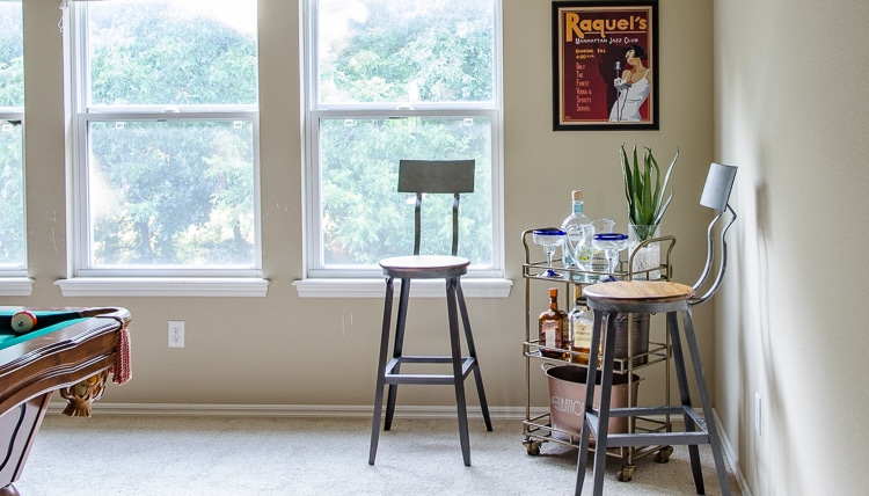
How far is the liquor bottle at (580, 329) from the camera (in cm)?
311.7
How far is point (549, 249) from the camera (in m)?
3.264
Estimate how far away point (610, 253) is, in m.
3.074
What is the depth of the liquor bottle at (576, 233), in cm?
323.4
